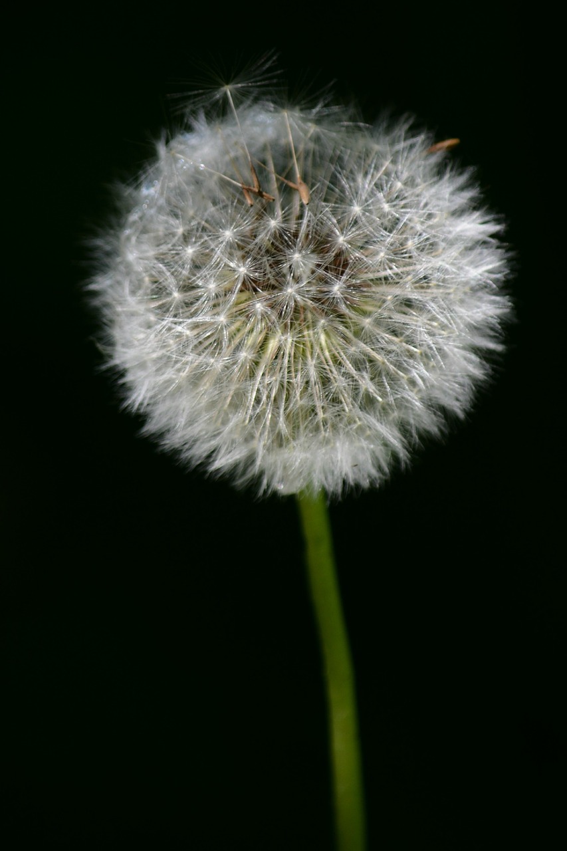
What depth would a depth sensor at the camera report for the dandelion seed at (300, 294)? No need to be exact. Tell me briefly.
I'd estimate 0.10 m.
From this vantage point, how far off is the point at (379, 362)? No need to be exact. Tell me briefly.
0.10 m from the camera.
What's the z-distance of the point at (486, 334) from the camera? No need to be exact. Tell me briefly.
0.11 m from the camera.
